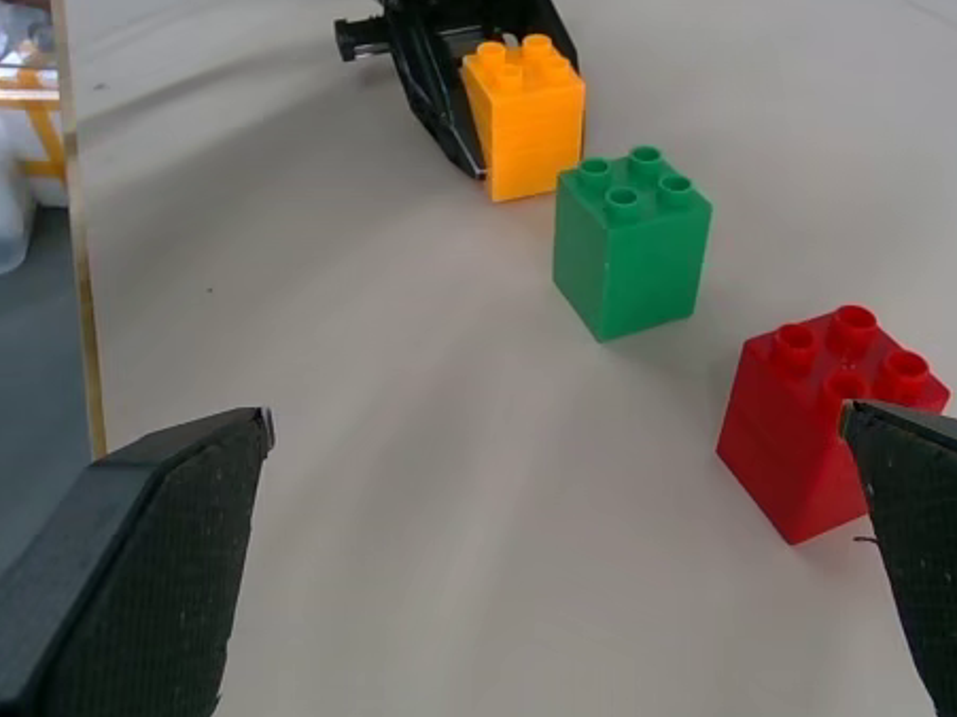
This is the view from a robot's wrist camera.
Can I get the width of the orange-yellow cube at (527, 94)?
around 3.5cm
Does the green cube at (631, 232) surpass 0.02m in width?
yes
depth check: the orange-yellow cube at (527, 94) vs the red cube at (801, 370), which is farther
the orange-yellow cube
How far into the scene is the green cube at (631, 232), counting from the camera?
around 21.4cm
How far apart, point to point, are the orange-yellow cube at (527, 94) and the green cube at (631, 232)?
around 7.6cm
